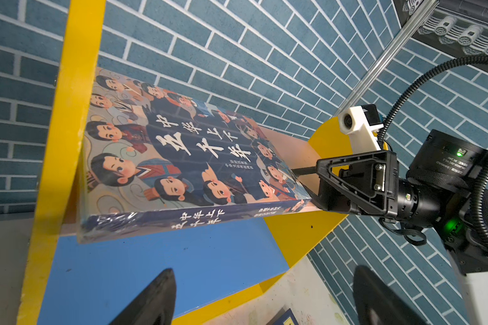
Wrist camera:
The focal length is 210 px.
To get the cartoon book sharp after focusing on the yellow base strip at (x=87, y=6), would the focus have to move farther out?
Yes
With a depth crop keeping only points closer than some threshold, which of the cartoon book or the yellow base strip could be kept while the other is removed?
The yellow base strip
If the arm adds an item to the left end of the row formed by the yellow base strip and the cartoon book, which one does it go next to, the cartoon book or the yellow base strip?
The yellow base strip
From the camera's perspective, should a hand pushing the yellow base strip sideways away from the gripper start on its right or left side?
Right
Going to the cartoon book and then back again, does the gripper move leftward first, in the camera's view?
Yes
